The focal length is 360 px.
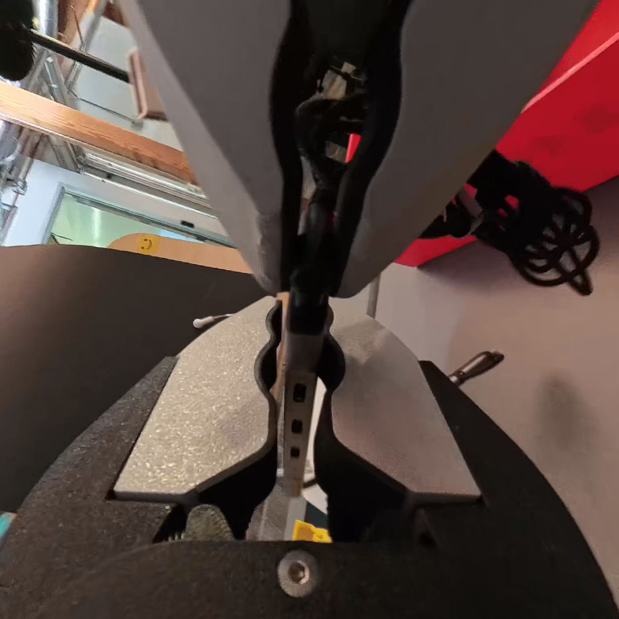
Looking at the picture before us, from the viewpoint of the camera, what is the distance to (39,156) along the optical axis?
3785 millimetres

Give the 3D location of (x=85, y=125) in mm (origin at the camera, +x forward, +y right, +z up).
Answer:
(2641, -1645, 1340)

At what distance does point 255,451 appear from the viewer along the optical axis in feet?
0.226

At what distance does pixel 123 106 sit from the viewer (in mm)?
4788

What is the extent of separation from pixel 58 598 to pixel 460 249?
376mm

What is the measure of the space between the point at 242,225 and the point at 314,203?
0.016 metres

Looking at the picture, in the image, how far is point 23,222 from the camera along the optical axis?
349.3 centimetres

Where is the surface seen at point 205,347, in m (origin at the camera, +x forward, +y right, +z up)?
(0.097, -0.029, -0.011)

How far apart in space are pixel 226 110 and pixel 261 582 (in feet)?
0.215

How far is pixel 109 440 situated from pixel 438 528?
63mm

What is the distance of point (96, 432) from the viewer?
2.81 inches

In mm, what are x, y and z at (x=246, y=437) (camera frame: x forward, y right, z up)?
(72, -13, -26)

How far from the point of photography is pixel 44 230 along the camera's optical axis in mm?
3550

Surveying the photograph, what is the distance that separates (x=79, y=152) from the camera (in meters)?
4.119

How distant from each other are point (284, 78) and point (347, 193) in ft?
0.062

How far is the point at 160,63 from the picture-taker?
50 mm

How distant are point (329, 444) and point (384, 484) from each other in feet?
0.042

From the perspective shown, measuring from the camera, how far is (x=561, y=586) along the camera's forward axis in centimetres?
5.1
